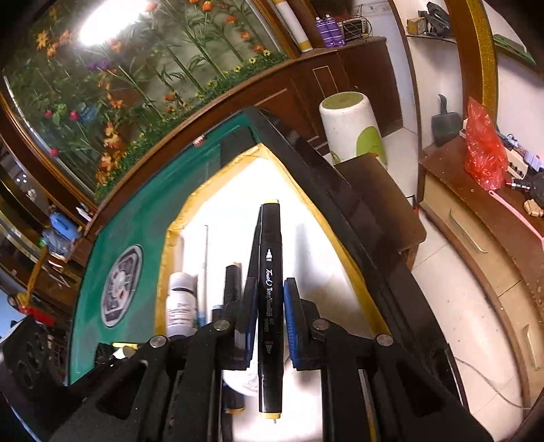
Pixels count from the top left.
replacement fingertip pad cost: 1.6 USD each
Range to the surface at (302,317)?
roughly 3.4 inches

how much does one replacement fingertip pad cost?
1.6 USD

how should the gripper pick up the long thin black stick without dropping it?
Close the jaws squarely across its narrow width near the middle and keep it from tilting as you lift.

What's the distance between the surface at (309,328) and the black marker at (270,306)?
roughly 1.5 inches

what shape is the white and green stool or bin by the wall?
roughly a cylinder

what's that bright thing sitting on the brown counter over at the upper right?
It looks like a crumpled red plastic bag.

